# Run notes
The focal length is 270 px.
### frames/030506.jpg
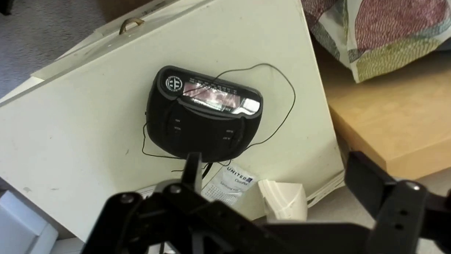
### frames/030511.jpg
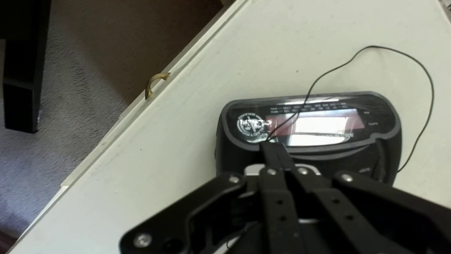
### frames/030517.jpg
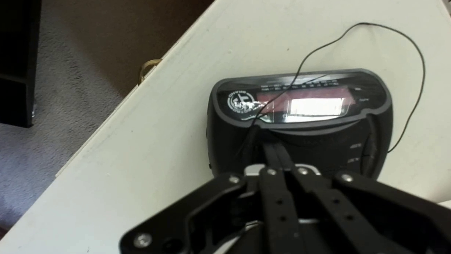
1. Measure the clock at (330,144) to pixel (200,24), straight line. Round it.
About 12 centimetres.
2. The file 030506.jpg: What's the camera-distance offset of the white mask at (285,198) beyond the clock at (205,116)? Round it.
Around 10 centimetres deeper.
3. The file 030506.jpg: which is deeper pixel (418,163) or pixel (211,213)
Pixel (418,163) is the farther one.
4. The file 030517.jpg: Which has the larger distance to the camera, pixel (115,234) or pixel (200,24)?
Pixel (115,234).
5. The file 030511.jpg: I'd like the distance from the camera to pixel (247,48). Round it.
20 centimetres.
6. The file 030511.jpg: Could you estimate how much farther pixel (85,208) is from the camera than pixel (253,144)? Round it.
Pixel (85,208) is 4 centimetres farther back.
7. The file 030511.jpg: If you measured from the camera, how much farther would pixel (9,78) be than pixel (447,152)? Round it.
43 centimetres more distance.
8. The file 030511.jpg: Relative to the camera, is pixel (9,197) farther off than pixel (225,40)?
yes
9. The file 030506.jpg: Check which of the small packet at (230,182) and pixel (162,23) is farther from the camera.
I'd go with the small packet at (230,182).
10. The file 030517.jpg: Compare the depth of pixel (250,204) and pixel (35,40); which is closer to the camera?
Pixel (250,204) is in front.
